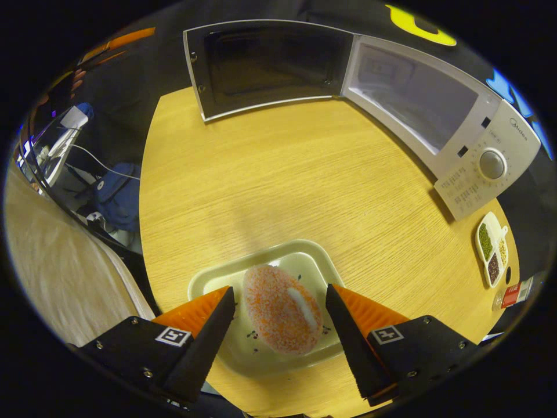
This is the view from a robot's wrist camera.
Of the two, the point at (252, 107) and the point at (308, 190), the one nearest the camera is the point at (308, 190).
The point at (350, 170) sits 245 millimeters from the camera.
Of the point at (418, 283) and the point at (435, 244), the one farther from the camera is the point at (435, 244).
